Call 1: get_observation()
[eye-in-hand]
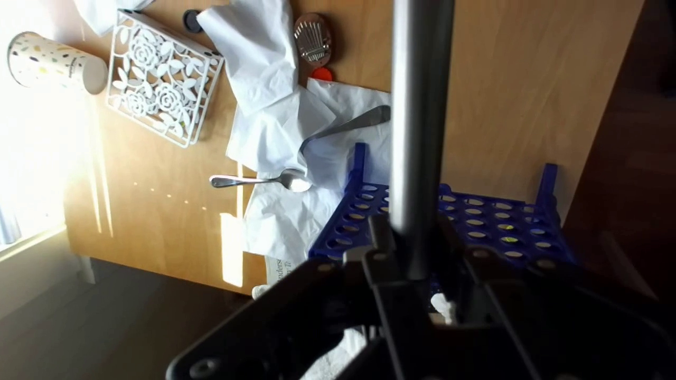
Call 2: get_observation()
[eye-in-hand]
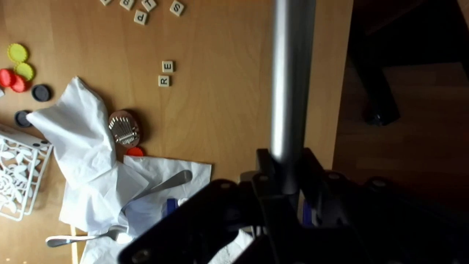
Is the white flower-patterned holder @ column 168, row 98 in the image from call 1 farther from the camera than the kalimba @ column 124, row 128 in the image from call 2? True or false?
True.
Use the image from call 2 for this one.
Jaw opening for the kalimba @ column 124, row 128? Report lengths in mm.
49 millimetres.
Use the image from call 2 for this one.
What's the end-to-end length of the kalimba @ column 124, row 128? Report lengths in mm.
69 millimetres.
